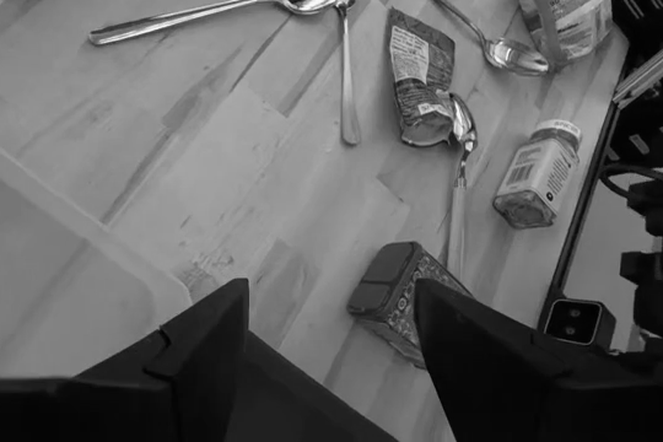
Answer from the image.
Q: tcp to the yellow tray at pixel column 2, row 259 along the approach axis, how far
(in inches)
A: 4.0 inches.
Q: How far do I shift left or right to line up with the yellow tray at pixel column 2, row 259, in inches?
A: 6.9 inches left.
